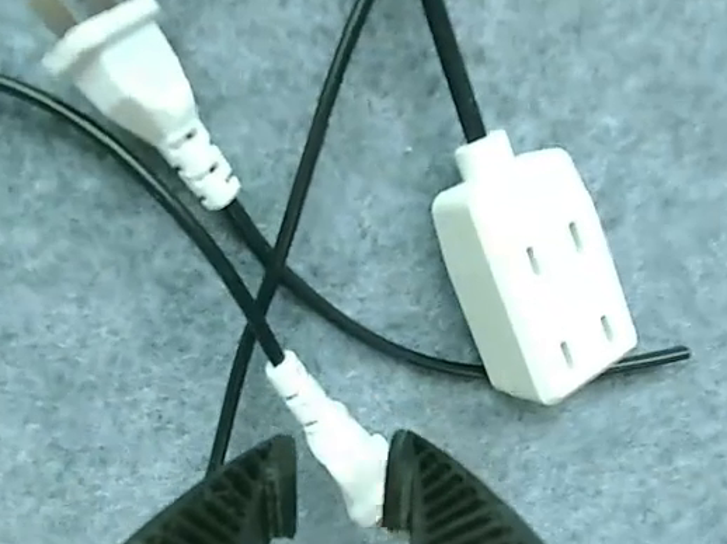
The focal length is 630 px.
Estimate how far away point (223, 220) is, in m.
0.14
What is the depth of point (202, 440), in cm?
14.9
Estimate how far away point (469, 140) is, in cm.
13.6
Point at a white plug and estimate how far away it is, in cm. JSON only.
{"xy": [529, 262], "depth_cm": 13.4}
